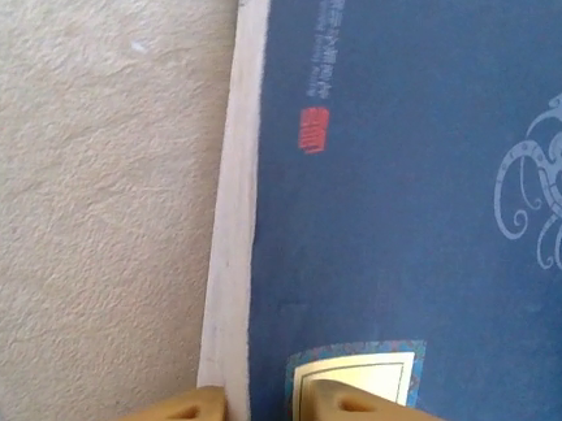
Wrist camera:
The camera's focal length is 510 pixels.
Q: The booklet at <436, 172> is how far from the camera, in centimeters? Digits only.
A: 10.6
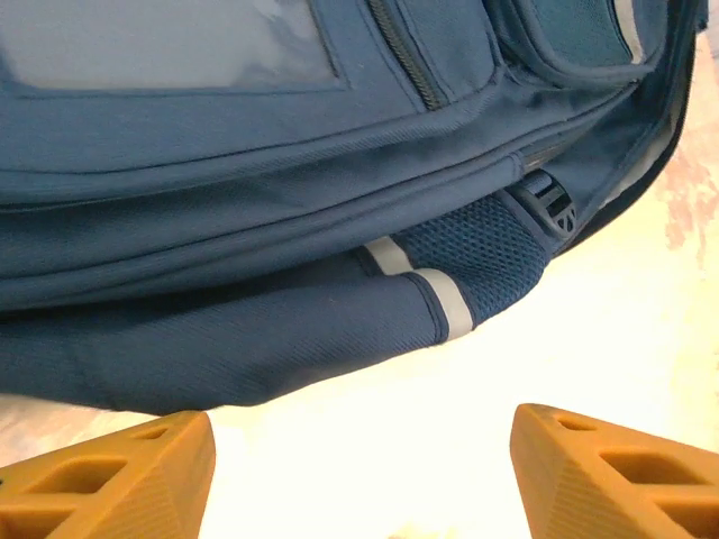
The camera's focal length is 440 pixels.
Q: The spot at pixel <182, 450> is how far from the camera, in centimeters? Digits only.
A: 8.0
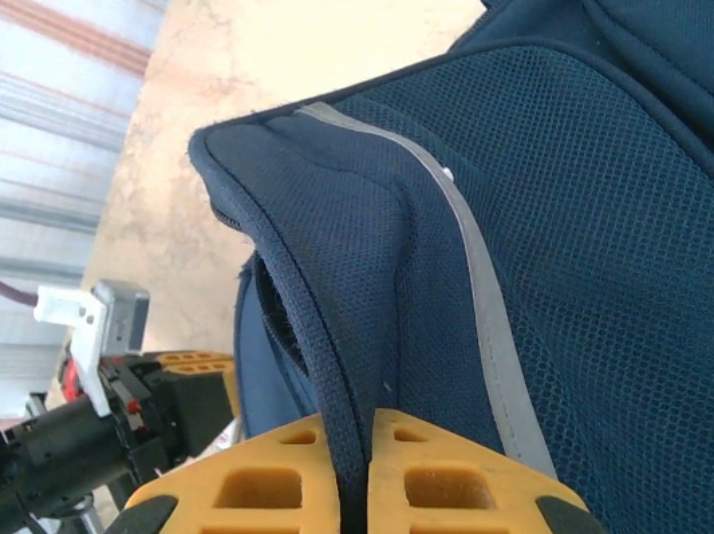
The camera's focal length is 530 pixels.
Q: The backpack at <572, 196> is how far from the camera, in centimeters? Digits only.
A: 15.1
